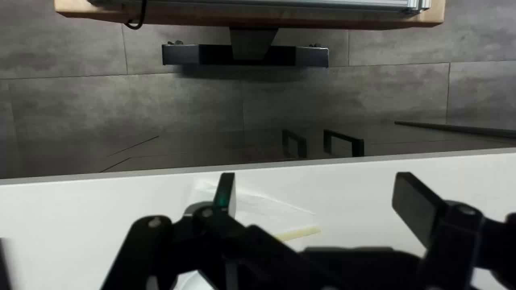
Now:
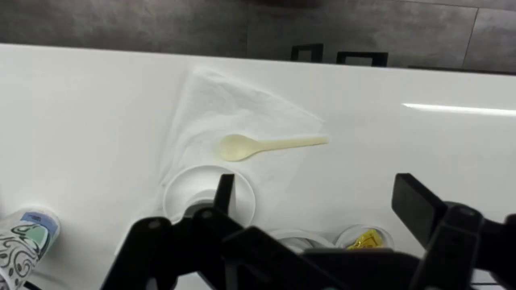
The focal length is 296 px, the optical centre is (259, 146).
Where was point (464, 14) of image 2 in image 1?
[438, 69]
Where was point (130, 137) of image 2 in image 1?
hidden
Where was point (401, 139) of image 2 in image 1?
[386, 221]
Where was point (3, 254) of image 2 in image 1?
out of view
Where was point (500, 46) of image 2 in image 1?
[478, 92]
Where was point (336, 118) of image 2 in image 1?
[324, 209]
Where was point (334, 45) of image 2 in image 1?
[323, 109]
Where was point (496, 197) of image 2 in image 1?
hidden
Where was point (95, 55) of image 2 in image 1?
[114, 183]
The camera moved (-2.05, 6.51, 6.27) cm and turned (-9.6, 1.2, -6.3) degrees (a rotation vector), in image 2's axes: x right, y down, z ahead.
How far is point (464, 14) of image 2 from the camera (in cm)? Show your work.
Same point in image 1: (438, 69)
Lens distortion: small
With the camera's turn undone = (438, 69) rotated by (9.6, -1.2, 6.3) degrees = (449, 36)
Disparity in y = 36 − 14 = 22 px
Pixels from centre = 36 − 146 = -110 px
Depth = (focal length × move down − pixels from centre × move ahead) / disparity = (296 × 6.51 − (-110) × 6.27) / 22 = (1926.96 − (-689.7)) / 22 = 2616.66 / 22 = 118.9 cm
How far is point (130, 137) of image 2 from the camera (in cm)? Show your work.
Same point in image 1: hidden, so can't triangulate
Depth ≈ 37.2 cm
